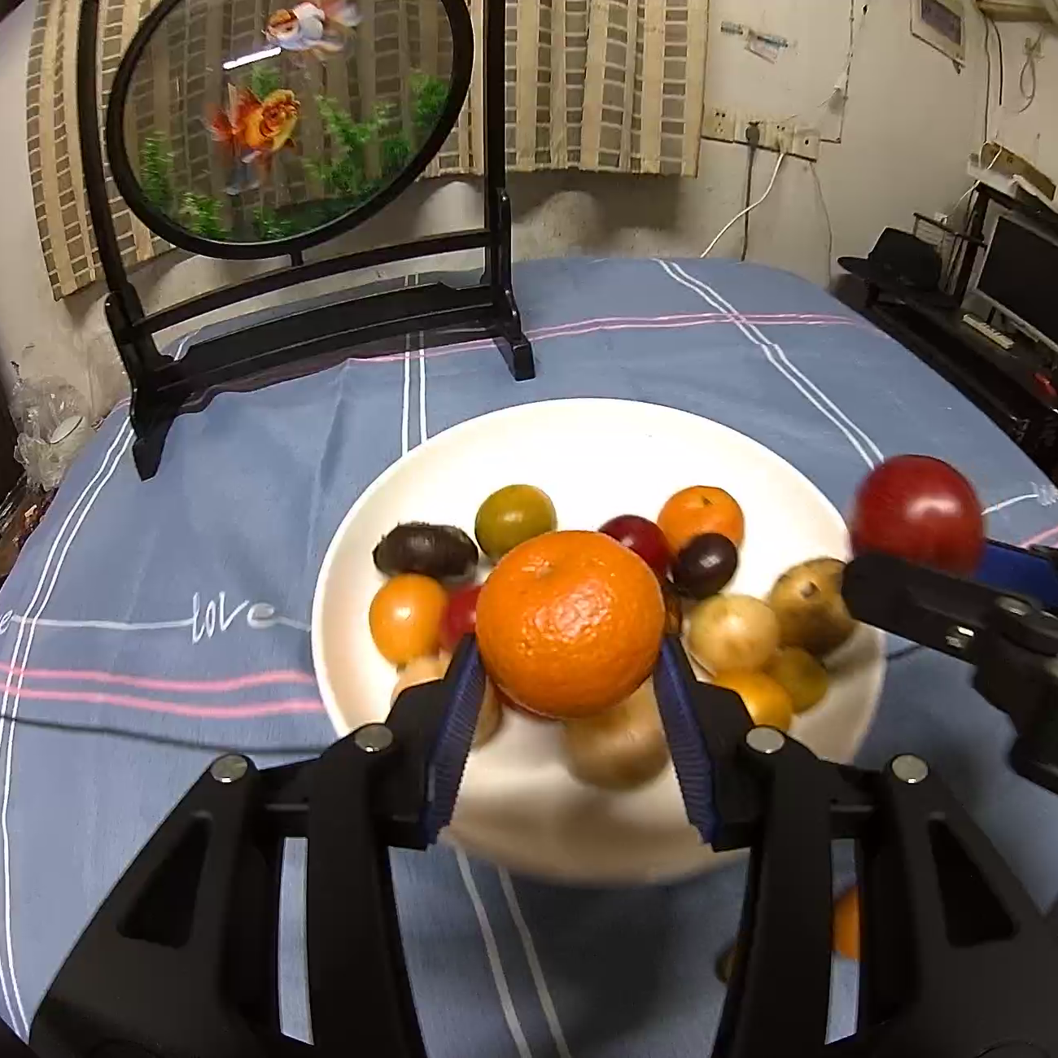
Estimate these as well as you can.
Q: To close the gap between the red tomato at pixel 917,512 and the orange fruit at pixel 569,608 by moving only the orange fruit at pixel 569,608, which way should the arm slide it in the image, right or left?
A: Right.
Q: If the robot visits the red tomato at pixel 917,512 first and then the orange fruit at pixel 569,608, which way does it travel between them, left or right?
A: Left.
